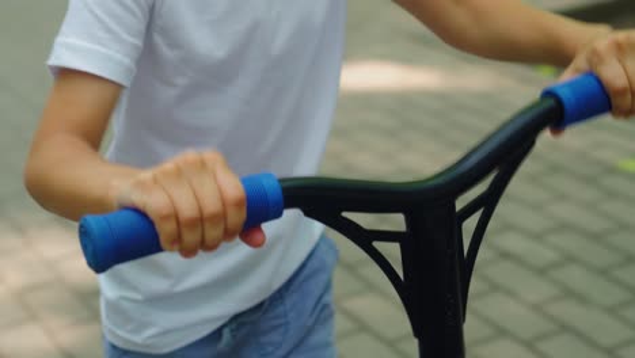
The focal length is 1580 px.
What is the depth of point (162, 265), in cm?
132.0
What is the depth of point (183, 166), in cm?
97.4
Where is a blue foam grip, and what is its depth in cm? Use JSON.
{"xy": [144, 236], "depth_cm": 96.1}
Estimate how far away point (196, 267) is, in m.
1.328
